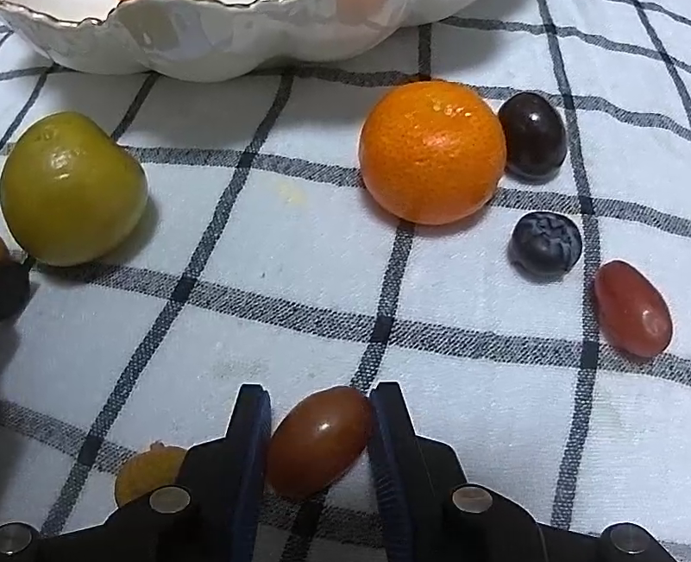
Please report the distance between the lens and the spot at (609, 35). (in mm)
211mm
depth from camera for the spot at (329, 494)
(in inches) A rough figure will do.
5in
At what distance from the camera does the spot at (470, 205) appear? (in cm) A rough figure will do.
15cm
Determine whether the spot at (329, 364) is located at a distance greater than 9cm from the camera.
yes
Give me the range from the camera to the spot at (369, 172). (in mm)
152mm
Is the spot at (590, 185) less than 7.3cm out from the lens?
no
